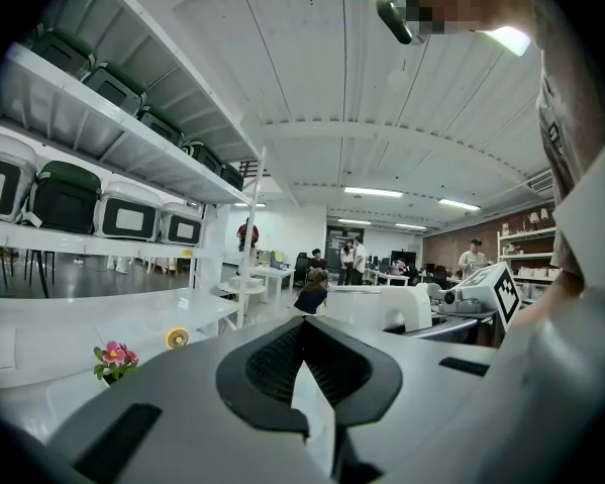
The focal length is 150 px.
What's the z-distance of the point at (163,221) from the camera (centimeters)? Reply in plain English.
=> In camera coordinates, the point at (163,221) has a depth of 64 centimeters.
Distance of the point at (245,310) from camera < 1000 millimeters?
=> no
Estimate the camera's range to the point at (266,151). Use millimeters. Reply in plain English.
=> From the lens, the point at (266,151) is about 1305 millimeters away.
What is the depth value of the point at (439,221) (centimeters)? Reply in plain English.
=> The depth of the point at (439,221) is 445 centimeters.
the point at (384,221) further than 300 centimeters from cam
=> yes
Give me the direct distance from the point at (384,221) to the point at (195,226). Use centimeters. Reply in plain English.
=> The direct distance between the point at (384,221) and the point at (195,226) works out to 517 centimeters.
